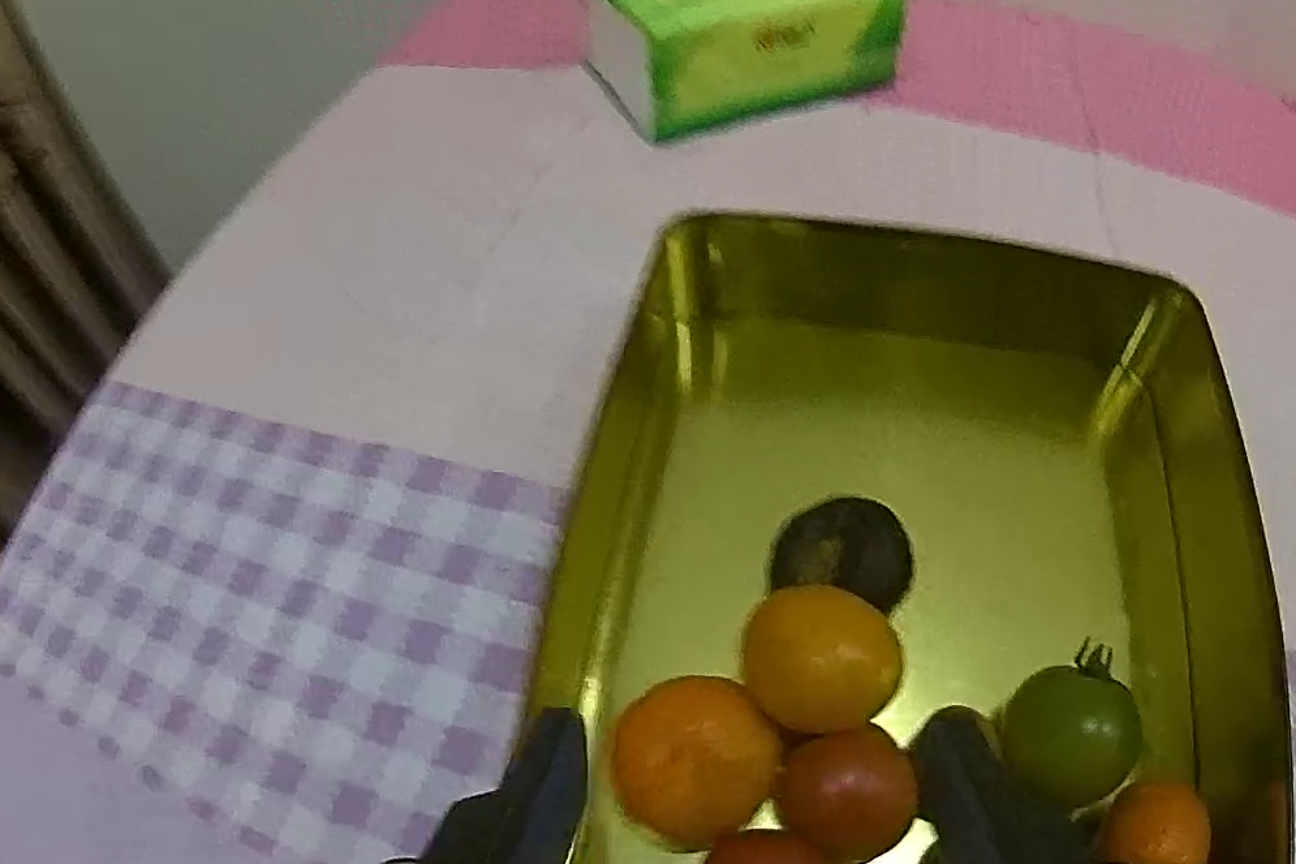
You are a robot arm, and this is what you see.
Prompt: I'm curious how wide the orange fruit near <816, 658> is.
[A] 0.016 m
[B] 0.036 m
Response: [B]

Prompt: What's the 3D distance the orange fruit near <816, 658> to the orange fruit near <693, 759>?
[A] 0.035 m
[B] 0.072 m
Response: [A]

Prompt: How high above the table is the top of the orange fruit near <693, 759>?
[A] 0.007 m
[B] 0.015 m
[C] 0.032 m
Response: [C]

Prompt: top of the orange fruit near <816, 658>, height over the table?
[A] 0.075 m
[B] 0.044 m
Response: [B]

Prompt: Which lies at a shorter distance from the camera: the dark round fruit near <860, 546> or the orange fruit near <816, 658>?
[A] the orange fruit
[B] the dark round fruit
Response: [A]

